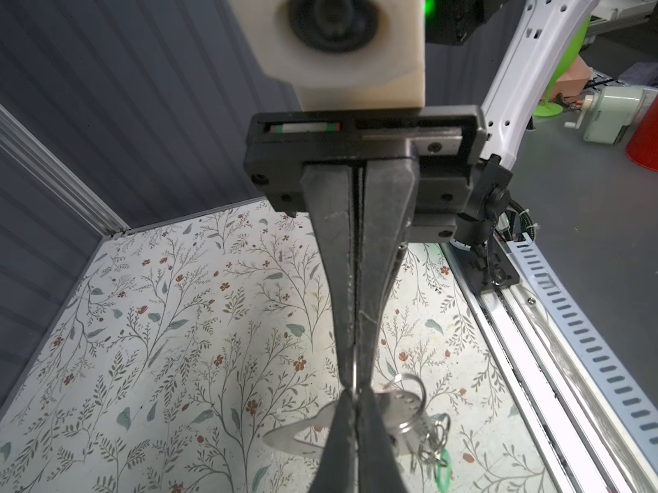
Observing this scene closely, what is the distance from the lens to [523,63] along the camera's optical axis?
0.946ft

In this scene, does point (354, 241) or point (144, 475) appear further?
point (144, 475)

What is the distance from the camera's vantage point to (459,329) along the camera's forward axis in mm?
360

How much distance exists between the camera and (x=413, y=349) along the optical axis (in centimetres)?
36.1

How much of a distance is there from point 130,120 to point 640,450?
88.2 cm

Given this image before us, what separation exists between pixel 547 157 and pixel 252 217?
0.621m

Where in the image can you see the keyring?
(404, 408)

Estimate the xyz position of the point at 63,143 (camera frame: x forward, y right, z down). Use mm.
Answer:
(613, -529, -193)

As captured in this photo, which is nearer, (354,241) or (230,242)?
(354,241)

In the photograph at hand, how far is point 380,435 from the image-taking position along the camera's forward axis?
0.071m

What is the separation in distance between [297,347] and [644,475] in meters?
0.389

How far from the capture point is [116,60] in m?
0.516

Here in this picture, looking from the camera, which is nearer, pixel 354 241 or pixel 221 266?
pixel 354 241

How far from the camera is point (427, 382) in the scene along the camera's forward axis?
332 millimetres

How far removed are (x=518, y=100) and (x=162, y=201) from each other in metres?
0.758

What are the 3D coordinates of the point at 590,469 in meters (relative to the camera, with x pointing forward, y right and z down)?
(0.247, 0.257, 0.205)

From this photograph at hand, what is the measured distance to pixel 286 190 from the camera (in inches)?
5.11

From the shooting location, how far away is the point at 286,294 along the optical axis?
470 millimetres
